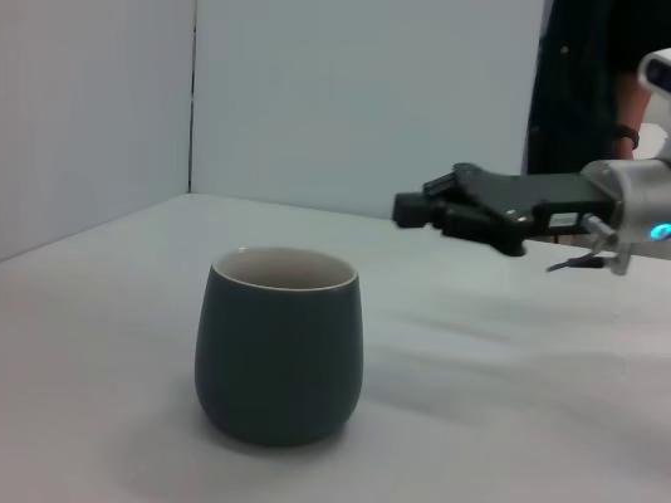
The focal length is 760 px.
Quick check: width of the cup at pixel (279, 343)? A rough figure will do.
9 centimetres

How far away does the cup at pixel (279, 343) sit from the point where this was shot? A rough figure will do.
39 centimetres

